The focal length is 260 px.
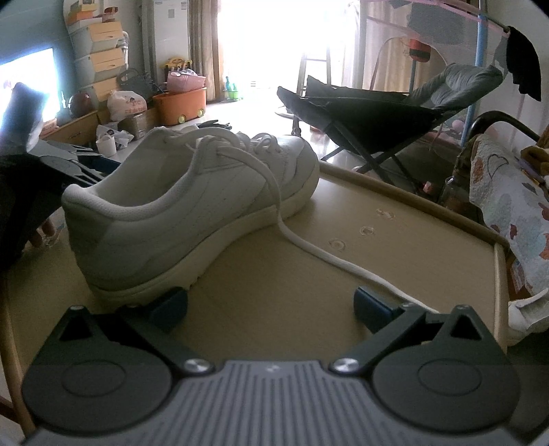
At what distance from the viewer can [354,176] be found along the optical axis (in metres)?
0.275

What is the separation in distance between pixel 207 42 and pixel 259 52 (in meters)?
0.690

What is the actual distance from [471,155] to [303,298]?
114.7cm

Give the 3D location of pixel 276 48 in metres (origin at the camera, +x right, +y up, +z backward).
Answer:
(0.058, 2.288, -2.611)

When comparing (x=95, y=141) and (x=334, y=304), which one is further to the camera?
(x=95, y=141)

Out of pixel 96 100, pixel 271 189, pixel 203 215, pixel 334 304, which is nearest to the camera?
pixel 203 215

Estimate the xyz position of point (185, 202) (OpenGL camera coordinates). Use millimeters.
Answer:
(-40, 13, -113)

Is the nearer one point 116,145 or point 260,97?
point 116,145

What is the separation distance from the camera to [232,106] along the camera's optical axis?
2627 millimetres

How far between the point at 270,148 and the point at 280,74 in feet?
10.789

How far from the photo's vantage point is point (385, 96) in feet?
3.240

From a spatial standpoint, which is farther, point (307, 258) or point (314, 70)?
point (314, 70)

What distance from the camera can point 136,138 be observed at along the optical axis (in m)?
1.825

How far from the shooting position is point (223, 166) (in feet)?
0.421

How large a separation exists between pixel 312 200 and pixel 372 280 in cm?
10.8

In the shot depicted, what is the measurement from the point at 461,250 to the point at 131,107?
226.2 centimetres

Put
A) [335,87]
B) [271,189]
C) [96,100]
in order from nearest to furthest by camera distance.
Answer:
[271,189], [335,87], [96,100]

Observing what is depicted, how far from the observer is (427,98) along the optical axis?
2.784 ft

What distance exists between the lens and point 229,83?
112.78 inches

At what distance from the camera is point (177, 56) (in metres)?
2.282

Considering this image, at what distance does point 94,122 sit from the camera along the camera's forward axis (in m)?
1.595

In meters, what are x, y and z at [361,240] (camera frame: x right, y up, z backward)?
(0.073, -0.007, -0.200)

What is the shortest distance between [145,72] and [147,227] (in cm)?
294.9
